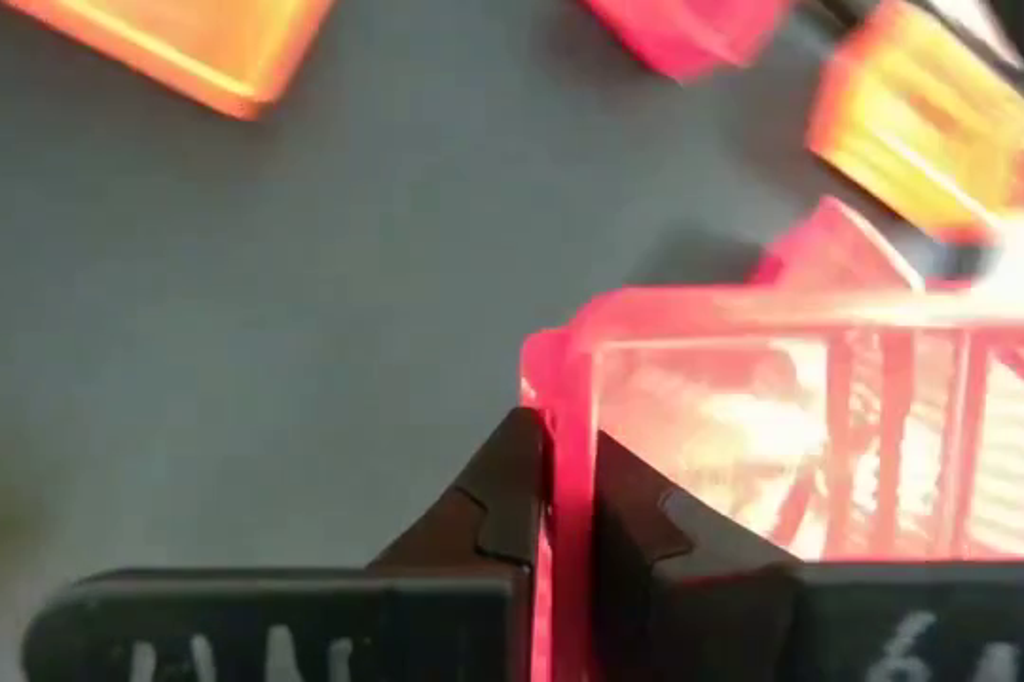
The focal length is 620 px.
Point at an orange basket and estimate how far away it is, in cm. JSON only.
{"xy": [924, 124], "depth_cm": 45.5}
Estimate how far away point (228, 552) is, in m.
0.281
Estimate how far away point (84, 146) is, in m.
0.277
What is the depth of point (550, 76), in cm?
36.9
